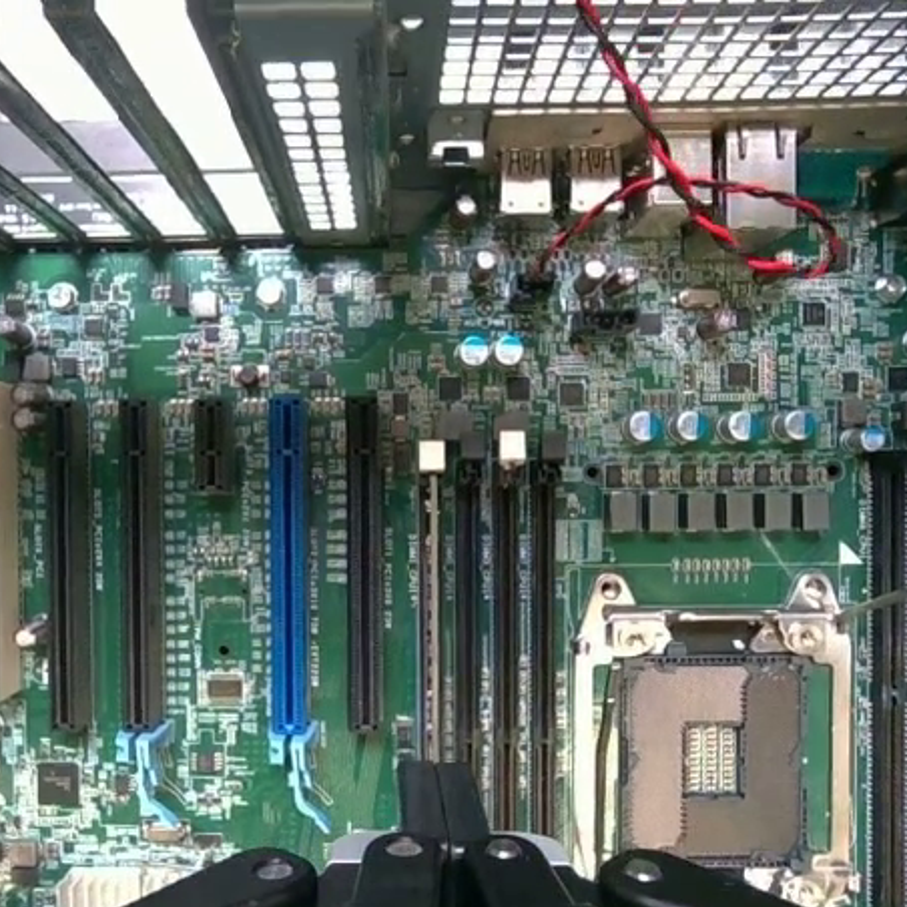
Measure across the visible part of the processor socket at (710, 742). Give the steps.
Real span ~ 7.7 cm
Edges: (574, 742), (851, 742)
Span in the image = 851 - 574 = 277 px
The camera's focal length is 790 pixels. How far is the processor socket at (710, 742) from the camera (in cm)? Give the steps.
Depth = focal length * real span / span in the image = 790 * 7.7 / 277 = 22.0 cm
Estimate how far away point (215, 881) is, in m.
0.088
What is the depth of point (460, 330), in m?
0.219
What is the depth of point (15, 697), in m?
0.221
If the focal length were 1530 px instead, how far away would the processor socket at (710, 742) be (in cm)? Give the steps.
Depth = focal length * real span / span in the image = 1530 * 7.7 / 277 = 42.5 cm
